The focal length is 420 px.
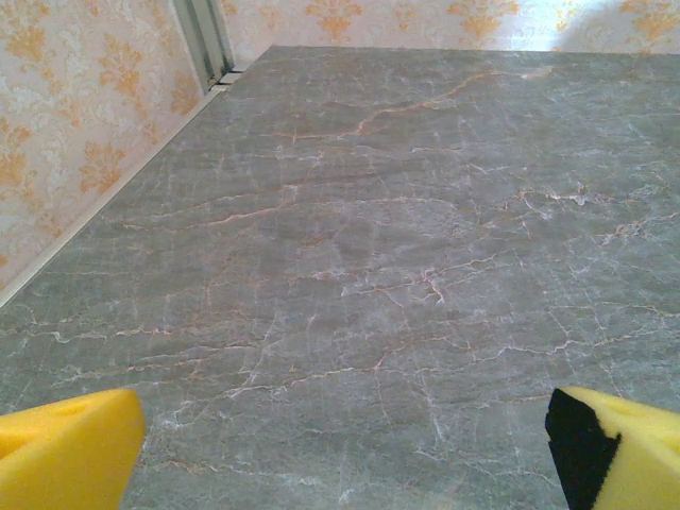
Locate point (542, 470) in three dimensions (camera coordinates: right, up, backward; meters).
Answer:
(0.075, -0.077, -0.149)

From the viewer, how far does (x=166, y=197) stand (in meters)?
0.28

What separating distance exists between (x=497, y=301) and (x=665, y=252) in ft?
0.31

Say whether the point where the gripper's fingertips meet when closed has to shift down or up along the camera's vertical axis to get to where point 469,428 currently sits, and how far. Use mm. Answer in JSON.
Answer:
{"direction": "down", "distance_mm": 32}

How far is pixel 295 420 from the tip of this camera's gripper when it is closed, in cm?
8.5

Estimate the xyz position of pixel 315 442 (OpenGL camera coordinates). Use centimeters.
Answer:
(-0.8, -7.3, -16.3)

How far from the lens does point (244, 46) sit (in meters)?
0.47

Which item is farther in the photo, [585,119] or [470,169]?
[585,119]

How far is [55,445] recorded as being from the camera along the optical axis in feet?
0.23

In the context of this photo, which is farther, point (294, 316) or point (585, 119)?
point (585, 119)

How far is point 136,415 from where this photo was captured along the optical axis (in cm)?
9.6

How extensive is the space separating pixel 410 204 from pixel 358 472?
0.509ft

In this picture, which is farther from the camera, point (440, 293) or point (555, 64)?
point (555, 64)

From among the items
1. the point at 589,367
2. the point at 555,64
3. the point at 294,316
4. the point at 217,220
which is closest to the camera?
the point at 589,367

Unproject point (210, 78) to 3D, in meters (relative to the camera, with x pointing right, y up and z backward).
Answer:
(-0.143, 0.205, -0.479)

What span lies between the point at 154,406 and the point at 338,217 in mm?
141

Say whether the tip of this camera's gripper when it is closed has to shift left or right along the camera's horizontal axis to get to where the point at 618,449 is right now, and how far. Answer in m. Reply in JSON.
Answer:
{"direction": "right", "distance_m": 0.047}

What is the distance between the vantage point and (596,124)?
29.5 centimetres

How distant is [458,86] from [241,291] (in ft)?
0.86

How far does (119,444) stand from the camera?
0.291 feet

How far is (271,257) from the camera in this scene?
235 millimetres

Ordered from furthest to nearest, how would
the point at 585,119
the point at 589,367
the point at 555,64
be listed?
the point at 555,64, the point at 585,119, the point at 589,367

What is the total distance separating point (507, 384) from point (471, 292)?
0.05 meters

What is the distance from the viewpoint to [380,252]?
23.0 cm

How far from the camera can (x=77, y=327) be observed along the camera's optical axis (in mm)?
214

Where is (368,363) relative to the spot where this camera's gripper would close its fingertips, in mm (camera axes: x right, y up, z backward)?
(14, -13, -91)

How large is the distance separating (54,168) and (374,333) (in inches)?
11.63
